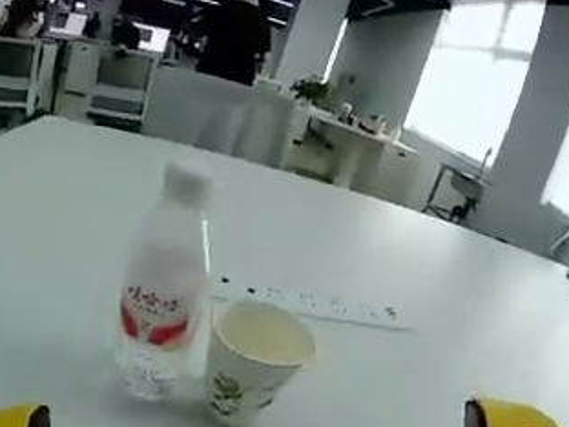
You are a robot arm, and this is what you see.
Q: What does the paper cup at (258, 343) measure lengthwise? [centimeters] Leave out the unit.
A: 8.7
